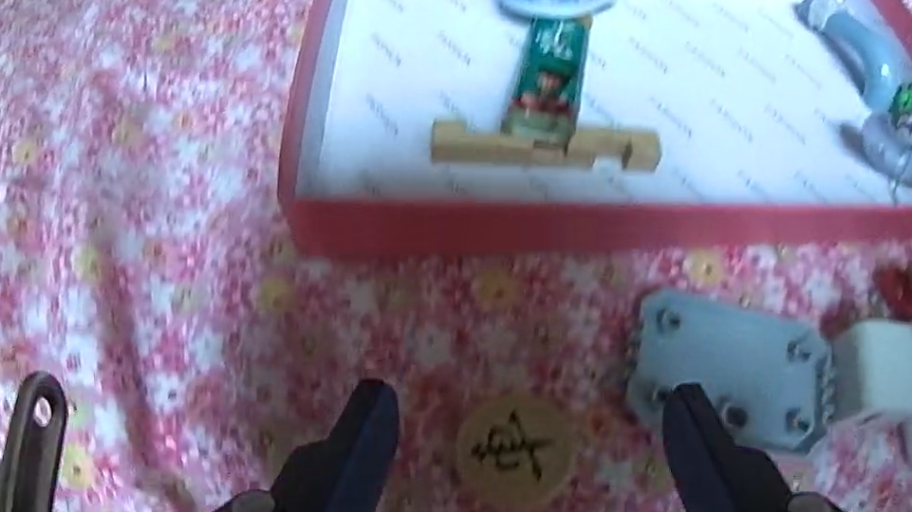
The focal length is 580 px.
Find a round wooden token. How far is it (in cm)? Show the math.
Position in the image: (515, 452)
Edge pixels: (458, 430), (569, 473)
Size in pixels = sqrt((569 - 458)^2 + (473 - 430)^2) = 119 px
Real size: about 3.0 cm
Distance = focal length * real size / size in pixels = 580 * 3.0 / 119 = 14.6 cm
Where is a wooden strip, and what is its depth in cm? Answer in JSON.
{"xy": [547, 149], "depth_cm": 18.5}
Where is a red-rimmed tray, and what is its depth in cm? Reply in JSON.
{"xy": [646, 229], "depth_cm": 16.8}
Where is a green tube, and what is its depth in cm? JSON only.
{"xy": [549, 81], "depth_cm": 18.6}
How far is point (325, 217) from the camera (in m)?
0.148
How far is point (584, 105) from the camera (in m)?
0.211
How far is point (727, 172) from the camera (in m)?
0.204
